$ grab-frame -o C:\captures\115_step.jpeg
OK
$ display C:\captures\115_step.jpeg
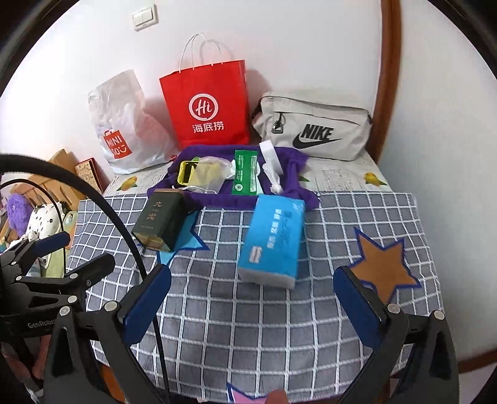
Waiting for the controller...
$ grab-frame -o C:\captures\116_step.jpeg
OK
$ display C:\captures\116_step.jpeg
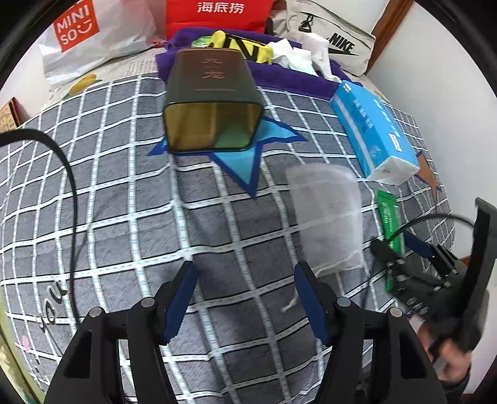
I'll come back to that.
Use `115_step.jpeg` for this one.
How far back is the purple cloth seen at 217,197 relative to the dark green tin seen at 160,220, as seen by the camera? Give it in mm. 66 mm
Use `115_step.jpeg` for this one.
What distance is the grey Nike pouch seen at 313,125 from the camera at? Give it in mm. 472 mm
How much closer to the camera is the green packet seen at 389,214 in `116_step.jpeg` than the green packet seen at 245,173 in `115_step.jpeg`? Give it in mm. 248 mm
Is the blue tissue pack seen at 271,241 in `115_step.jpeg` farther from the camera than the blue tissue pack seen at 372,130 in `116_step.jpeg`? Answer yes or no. Yes
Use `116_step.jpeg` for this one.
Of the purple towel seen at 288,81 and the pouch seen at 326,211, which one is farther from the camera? The purple towel
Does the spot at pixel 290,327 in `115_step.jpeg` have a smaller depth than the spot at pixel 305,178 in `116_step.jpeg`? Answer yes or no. No
